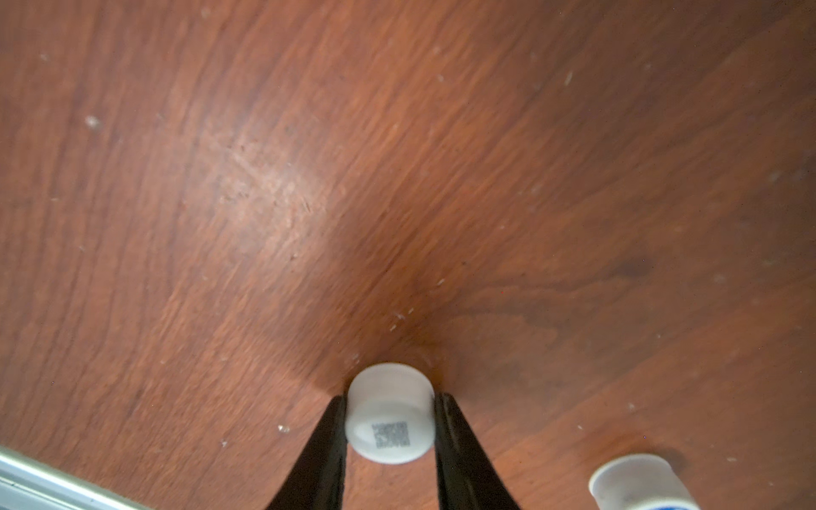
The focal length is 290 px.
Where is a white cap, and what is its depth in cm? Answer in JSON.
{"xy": [388, 419], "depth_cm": 8.5}
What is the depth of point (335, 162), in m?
0.07
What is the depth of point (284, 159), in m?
0.07
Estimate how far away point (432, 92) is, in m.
0.06
